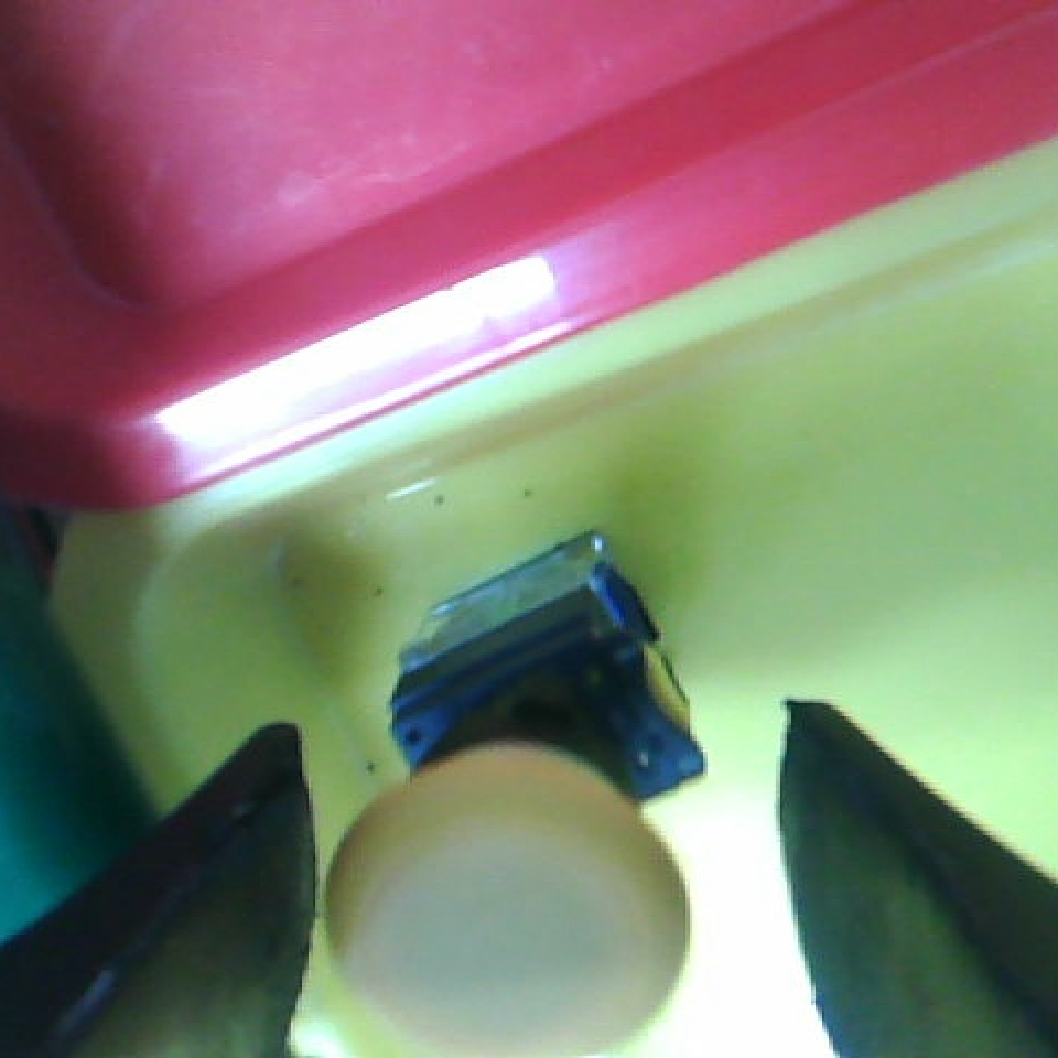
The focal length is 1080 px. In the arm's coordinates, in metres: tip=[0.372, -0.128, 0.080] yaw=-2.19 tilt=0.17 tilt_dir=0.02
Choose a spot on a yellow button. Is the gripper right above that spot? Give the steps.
Yellow button: pixel (512, 913)
Going straight down, the gripper lands at: (562, 801)
Offset right in the picture: about -0.004 m
Offset up in the picture: about -0.007 m
Picture right, in the arm's axes = (cos(yaw), sin(yaw)) = (cos(-2.19), sin(-2.19)) = (-0.580, -0.814)
Picture up, in the arm's axes = (-sin(yaw), cos(yaw)) = (0.814, -0.580)
Move = offset right * picture right + offset up * picture up = -0.004 * (-0.580, -0.814) + (-0.007) * (0.814, -0.580) = (-0.003, 0.007) m
Goal = tip + move = (0.372, -0.128) + (-0.003, 0.007) = (0.369, -0.121) m
Distance to move = sqrt((-0.003)^2 + 0.007^2) = 0.008 m
Lined up (within 0.02 m)? 0.008 < 0.02, so yes
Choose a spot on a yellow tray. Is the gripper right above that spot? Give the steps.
Yellow tray: pixel (981, 419)
Going straight down, the gripper lands at: (562, 801)
Offset right in the picture: about 0.060 m
Offset up in the picture: about 0.030 m
Picture right, in the arm's axes = (cos(yaw), sin(yaw)) = (cos(-2.19), sin(-2.19)) = (-0.580, -0.814)
Picture up, in the arm's axes = (-sin(yaw), cos(yaw)) = (0.814, -0.580)
Move = offset right * picture right + offset up * picture up = 0.060 * (-0.580, -0.814) + 0.030 * (0.814, -0.580) = (-0.010, -0.066) m
Goal = tip + move = (0.372, -0.128) + (-0.010, -0.066) = (0.362, -0.194) m
Distance to move = sqrt((-0.010)^2 + (-0.066)^2) = 0.067 m
Lined up (within 0.02 m)? 0.067 >= 0.02, so no
